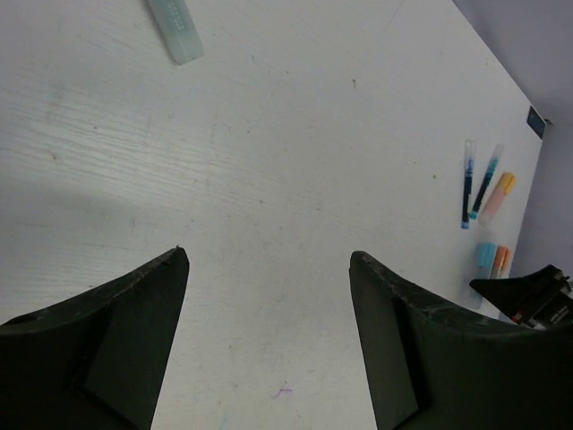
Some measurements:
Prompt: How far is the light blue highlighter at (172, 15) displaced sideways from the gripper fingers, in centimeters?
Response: 6.8 centimeters left

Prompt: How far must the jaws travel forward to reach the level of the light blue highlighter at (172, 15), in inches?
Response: 6.7 inches

